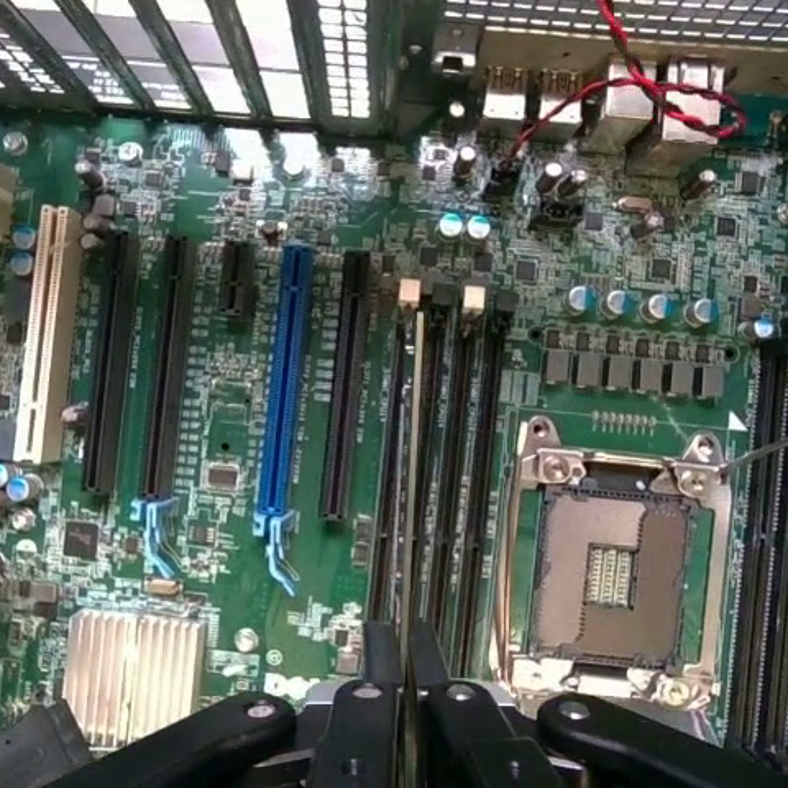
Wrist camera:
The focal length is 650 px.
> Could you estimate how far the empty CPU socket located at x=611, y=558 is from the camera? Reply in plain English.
The estimated depth of the empty CPU socket located at x=611, y=558 from the camera is 21.9 cm.
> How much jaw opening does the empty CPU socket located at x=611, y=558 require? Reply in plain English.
Edge to edge, the empty CPU socket located at x=611, y=558 spans 4.8 cm.
